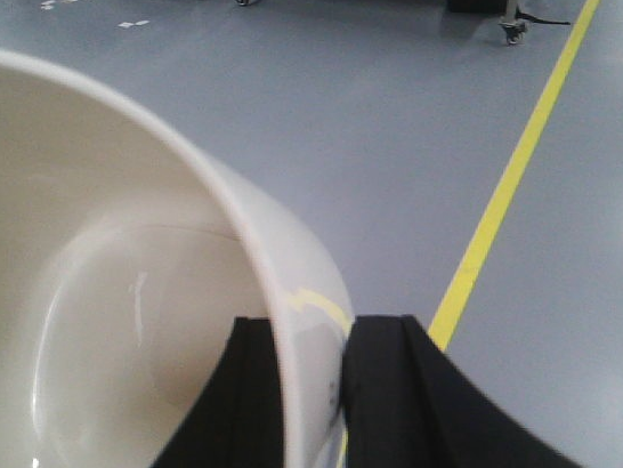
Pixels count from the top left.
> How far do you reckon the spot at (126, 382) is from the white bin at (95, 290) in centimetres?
3.1 cm
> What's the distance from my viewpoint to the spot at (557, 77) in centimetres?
218.8 cm
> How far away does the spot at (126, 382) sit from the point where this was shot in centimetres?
18.1 cm
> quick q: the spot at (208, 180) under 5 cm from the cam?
nope
